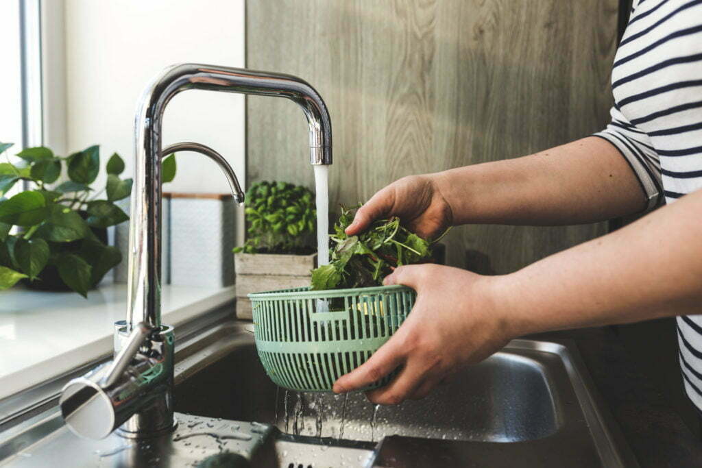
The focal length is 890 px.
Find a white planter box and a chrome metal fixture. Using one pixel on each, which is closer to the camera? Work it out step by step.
White planter box: at (269, 275), depth ≈ 135.6 cm
Chrome metal fixture: at (144, 330), depth ≈ 82.0 cm
Compare the depths: 82.0 < 135.6
Closer: chrome metal fixture
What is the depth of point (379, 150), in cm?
148.1
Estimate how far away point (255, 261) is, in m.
1.355
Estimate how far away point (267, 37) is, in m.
1.503
